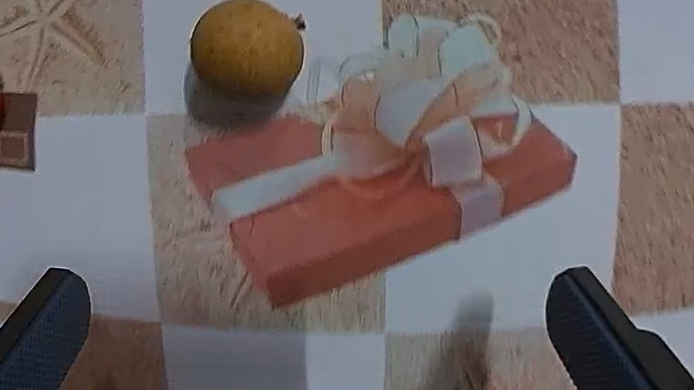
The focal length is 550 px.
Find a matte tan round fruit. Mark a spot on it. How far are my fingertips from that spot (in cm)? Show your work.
Where the fingertips would meet: pixel (321, 269), depth ≈ 12.9 cm
Matte tan round fruit: pixel (248, 48), depth ≈ 12.2 cm
Forward = object depth − fingertip depth = 12.2 − 12.9 = -0.7 cm
Right of the fingertips ≈ -1.7 cm
Down from the fingertips ≈ -5.2 cm
Straight-line distance = √(forward² + right² + down²) = √((-0.7)² + (-1.7)² + (-5.2)²) = 5.5 cm
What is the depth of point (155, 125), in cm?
14.8
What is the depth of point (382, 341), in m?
0.143
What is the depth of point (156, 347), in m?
0.152
